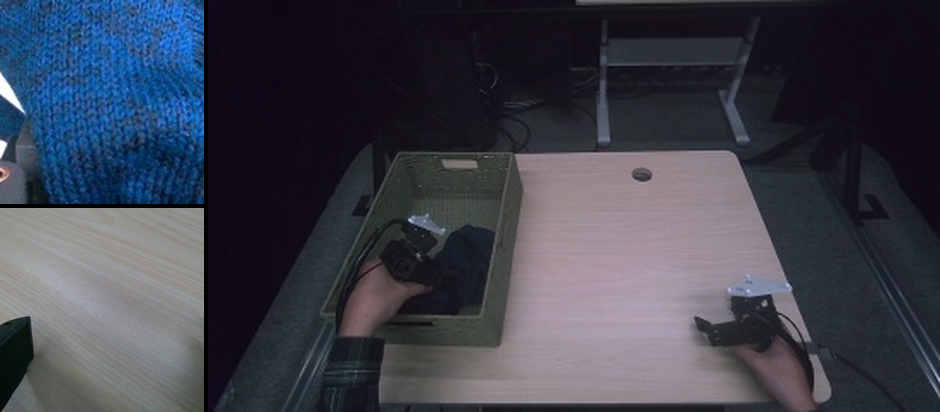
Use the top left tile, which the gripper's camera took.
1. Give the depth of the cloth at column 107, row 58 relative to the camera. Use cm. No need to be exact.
8cm
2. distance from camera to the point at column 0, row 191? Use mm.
68mm
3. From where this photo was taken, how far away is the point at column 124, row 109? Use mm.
73mm
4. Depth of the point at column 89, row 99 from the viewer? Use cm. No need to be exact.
8cm
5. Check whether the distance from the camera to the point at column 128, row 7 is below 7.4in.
yep
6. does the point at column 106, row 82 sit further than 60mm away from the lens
yep
